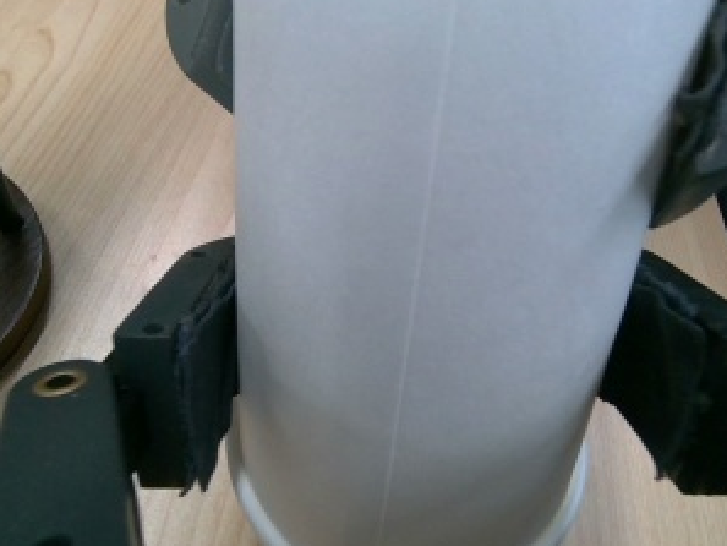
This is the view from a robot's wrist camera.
In the real scene, pixel <270, 216> and pixel <62, 99> are separated by 21 centimetres, point to point.
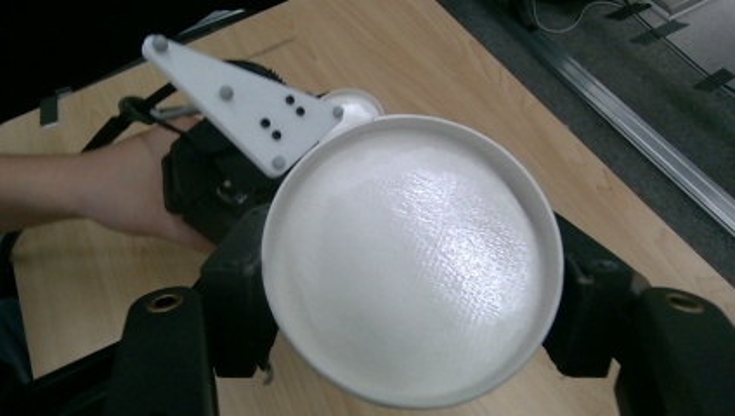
In the real scene, pixel <274, 383> and pixel <148, 252> are separated by 19 centimetres, point to point.
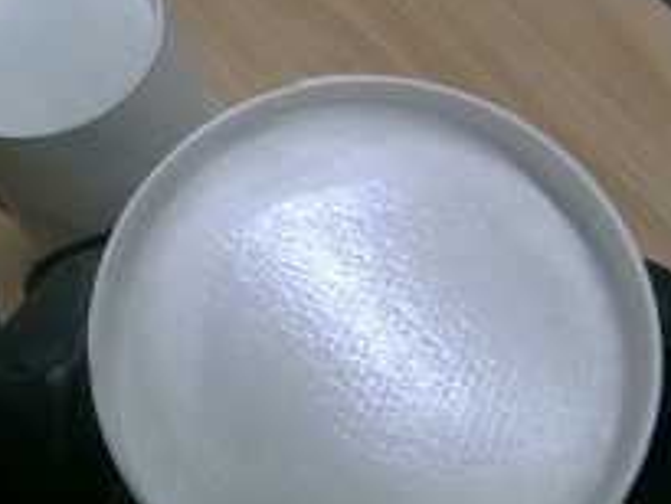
In the real scene, pixel <263, 122> and pixel <613, 96> are separated by 28 centimetres, point to point.
